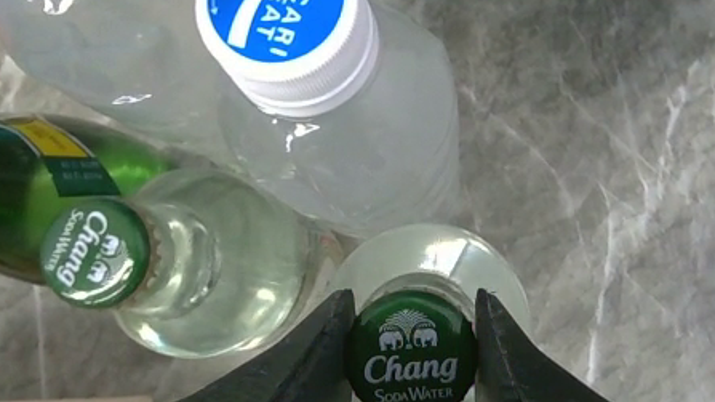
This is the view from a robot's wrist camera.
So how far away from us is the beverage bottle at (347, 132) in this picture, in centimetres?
The depth is 14.2 cm.
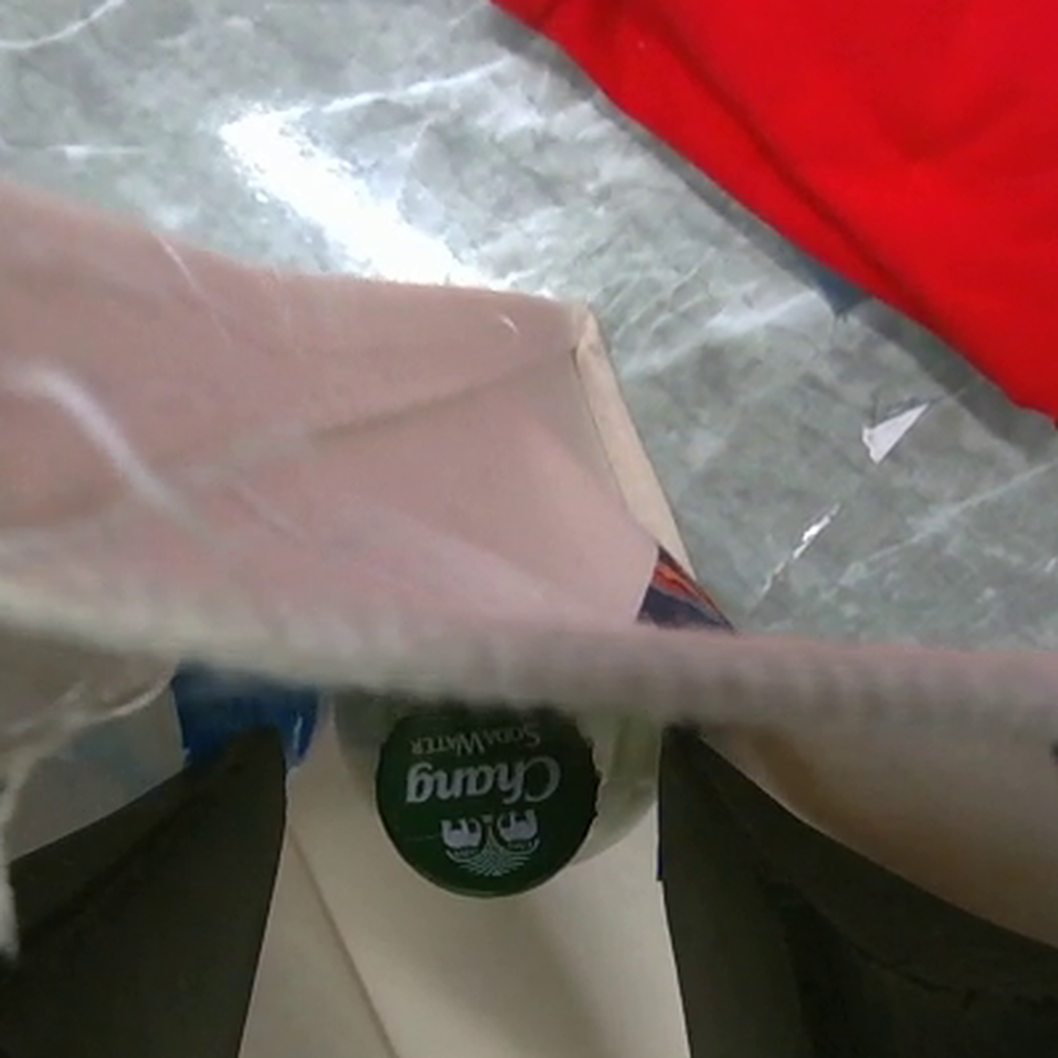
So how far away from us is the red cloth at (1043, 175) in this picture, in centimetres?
The depth is 22.9 cm.
